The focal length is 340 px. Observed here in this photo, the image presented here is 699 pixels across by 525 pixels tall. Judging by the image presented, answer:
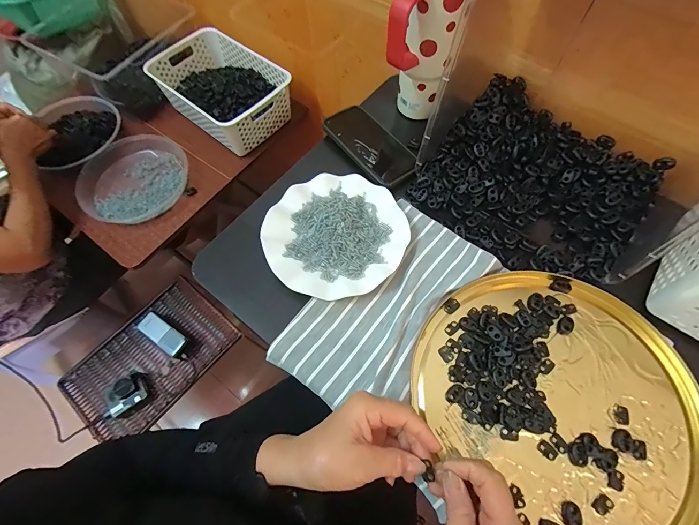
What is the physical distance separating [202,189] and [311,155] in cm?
37.0

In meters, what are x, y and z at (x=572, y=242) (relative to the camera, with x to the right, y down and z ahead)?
(0.291, -0.026, 0.444)

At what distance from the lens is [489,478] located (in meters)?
0.27

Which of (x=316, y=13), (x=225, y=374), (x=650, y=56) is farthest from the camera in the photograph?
(x=225, y=374)

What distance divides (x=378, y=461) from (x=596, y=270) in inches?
13.98

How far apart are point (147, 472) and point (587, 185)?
600 mm

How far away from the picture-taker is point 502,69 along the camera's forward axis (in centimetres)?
49.0

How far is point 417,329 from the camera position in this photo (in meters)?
0.41

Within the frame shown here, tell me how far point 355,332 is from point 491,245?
214 millimetres

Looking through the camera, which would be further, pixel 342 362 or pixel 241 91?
pixel 241 91

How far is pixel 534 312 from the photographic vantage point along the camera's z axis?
0.41 m

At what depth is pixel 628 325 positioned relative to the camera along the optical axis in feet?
1.30

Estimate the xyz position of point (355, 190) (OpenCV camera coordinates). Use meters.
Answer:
(0.009, -0.102, 0.484)

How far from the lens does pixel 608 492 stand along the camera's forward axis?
0.33 m

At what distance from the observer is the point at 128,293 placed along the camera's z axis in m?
1.28

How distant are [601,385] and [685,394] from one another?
86mm

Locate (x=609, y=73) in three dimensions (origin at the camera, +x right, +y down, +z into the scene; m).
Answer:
(0.324, -0.236, 0.423)

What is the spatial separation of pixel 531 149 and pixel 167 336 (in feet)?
2.74

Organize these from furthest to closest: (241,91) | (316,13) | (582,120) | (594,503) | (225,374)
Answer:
1. (225,374)
2. (241,91)
3. (316,13)
4. (582,120)
5. (594,503)

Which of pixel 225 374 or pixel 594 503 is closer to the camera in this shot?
pixel 594 503

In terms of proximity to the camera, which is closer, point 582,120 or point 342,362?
point 342,362

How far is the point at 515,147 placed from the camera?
0.47 m

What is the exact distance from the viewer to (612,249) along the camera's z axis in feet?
1.37
